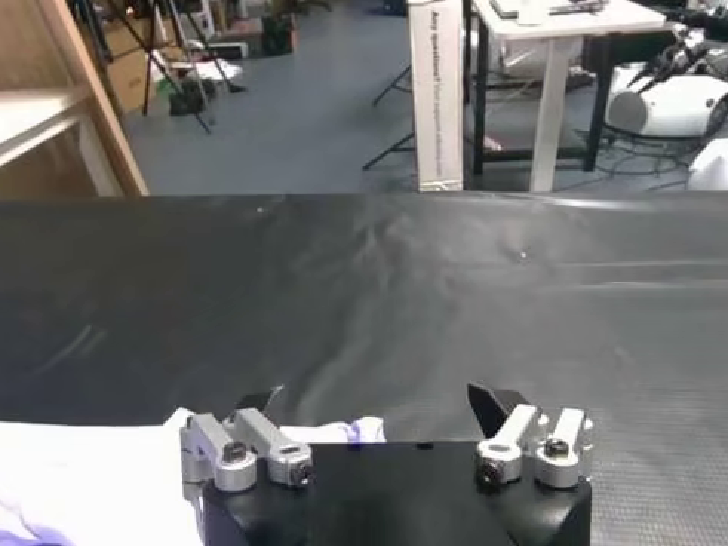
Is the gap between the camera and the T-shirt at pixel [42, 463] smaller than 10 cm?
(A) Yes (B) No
B
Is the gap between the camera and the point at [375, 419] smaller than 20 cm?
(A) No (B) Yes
A
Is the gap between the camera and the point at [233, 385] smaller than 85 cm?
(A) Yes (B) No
A
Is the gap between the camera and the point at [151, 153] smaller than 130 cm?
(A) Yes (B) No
B
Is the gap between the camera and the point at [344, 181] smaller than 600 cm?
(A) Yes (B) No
A
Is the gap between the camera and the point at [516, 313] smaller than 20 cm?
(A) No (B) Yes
A
